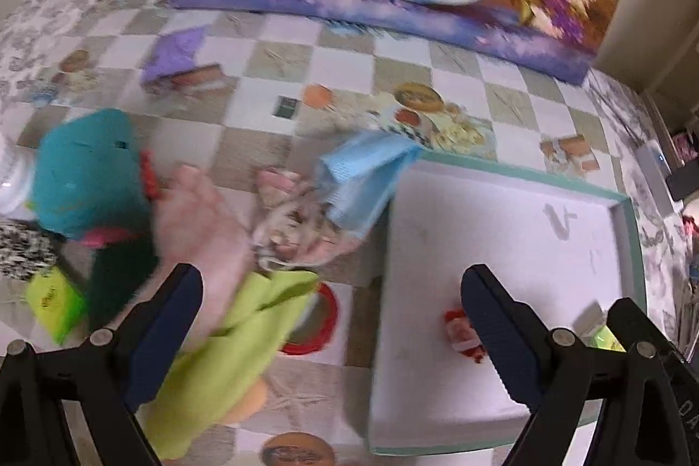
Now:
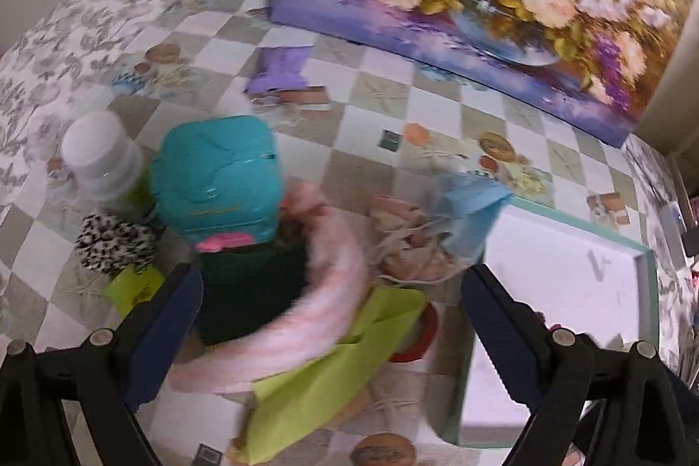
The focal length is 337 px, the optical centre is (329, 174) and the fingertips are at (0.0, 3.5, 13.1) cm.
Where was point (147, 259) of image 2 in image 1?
[48, 262]
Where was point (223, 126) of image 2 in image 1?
[85, 123]
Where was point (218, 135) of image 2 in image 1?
[79, 133]
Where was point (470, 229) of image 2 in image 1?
[357, 195]
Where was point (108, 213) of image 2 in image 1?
[11, 223]
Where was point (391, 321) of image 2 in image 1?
[277, 308]
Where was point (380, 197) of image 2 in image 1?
[266, 171]
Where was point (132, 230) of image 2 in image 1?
[26, 236]
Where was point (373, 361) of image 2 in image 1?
[258, 354]
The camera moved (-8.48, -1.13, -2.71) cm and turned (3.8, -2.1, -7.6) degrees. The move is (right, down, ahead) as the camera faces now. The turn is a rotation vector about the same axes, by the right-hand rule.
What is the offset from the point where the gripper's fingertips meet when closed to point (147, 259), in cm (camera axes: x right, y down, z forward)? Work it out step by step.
Same point in image 1: (48, 262)
Lens distortion: too large to triangulate
Estimated depth ≈ 21.7 cm
Right of the camera ≈ -13.4 cm
Down from the camera ≈ 6.3 cm
Offset = (right, down, depth) - fingertips = (-13.4, 6.3, 21.7) - (0.0, 3.5, 13.1) = (-13.4, 2.8, 8.6) cm
Would the fingertips close on that exact spot? no
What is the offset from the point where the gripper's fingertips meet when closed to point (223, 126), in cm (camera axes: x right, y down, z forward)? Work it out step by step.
Same point in image 1: (85, 123)
Lens distortion: too large to triangulate
Estimated depth ≈ 22.1 cm
Right of the camera ≈ -7.2 cm
Down from the camera ≈ -3.3 cm
Offset = (right, down, depth) - fingertips = (-7.2, -3.3, 22.1) - (0.0, 3.5, 13.1) = (-7.2, -6.8, 9.0) cm
Would the fingertips close on that exact spot? no
